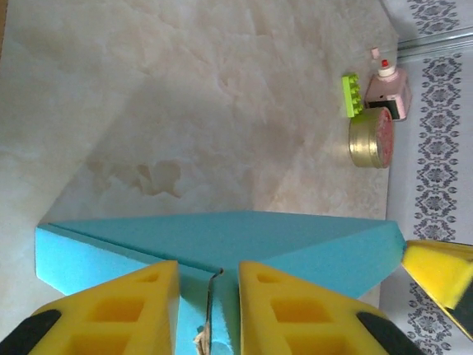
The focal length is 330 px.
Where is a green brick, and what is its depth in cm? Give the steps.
Position in the image: (350, 95)
Edge pixels: (349, 73), (355, 116)
Size in pixels = √((355 − 349)² + (116 − 73)²) = 43 px
Physical size ≈ 6.7 cm
Depth = focal length × physical size ÷ size in pixels = 330 × 6.7 ÷ 43 = 51.4 cm
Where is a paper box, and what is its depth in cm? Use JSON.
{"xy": [235, 240], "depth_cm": 13.8}
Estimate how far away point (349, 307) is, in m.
0.065
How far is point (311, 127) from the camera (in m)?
0.411
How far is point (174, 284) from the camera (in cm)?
8.4
